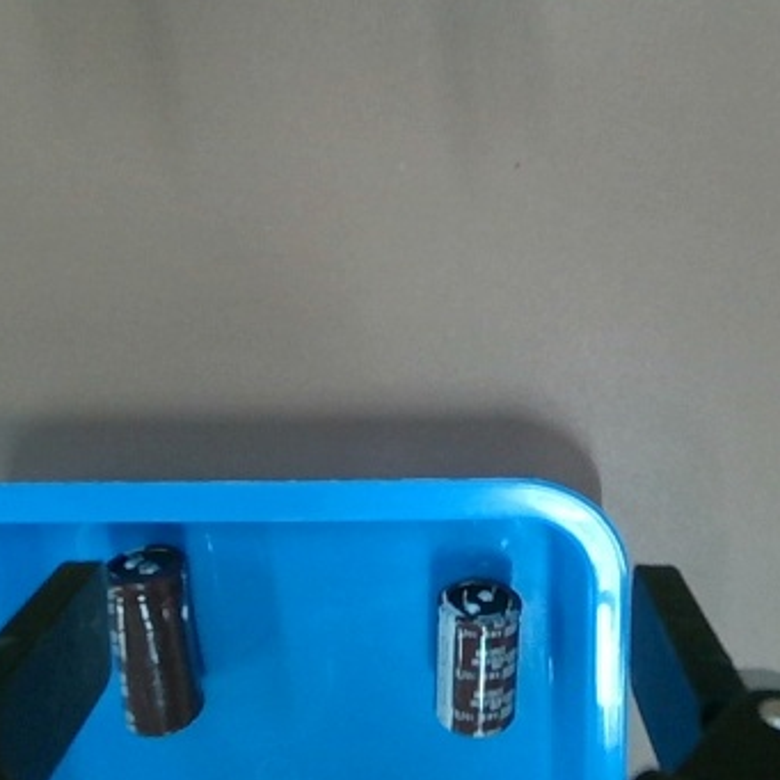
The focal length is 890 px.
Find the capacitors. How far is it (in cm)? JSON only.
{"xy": [483, 657], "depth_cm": 30.3}
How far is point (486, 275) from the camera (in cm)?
31.2
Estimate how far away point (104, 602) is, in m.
0.151
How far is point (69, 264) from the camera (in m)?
0.317
